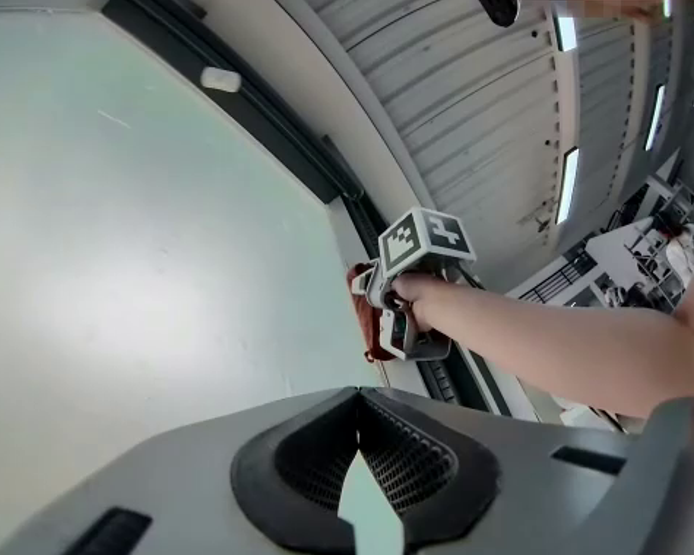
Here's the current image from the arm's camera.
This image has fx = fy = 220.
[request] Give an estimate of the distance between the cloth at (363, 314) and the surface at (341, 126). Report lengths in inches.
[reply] roughly 47.1 inches
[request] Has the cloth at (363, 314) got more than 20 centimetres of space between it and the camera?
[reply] yes
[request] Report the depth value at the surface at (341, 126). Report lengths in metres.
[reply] roughly 1.102 metres
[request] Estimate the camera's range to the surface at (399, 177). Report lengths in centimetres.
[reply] roughly 144.6 centimetres
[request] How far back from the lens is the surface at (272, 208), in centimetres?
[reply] roughly 34.6 centimetres
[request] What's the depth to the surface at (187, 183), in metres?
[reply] roughly 0.206 metres
